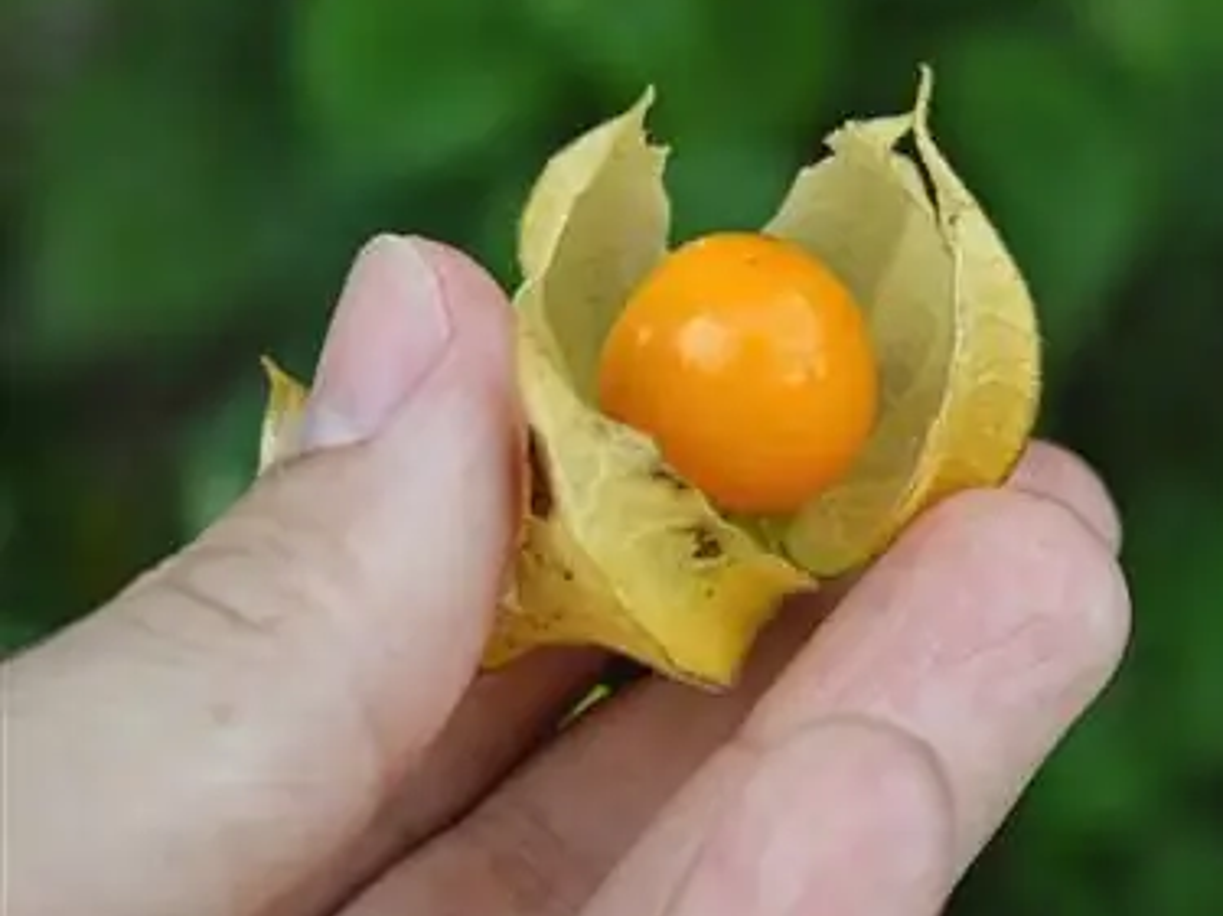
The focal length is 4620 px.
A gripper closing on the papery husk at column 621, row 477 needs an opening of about 42mm.
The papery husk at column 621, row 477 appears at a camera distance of 291mm.
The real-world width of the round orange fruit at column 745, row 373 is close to 18mm.
